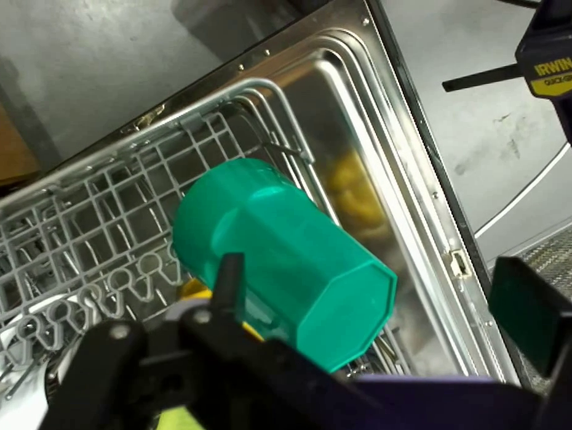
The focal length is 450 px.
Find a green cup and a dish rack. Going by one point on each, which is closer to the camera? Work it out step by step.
Green cup: pixel (320, 285), depth ≈ 20.5 cm
Dish rack: pixel (66, 244), depth ≈ 27.4 cm
Comparison: 20.5 < 27.4
Closer to the camera: green cup
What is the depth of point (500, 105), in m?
1.09
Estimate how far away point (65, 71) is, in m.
0.90
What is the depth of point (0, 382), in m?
0.35
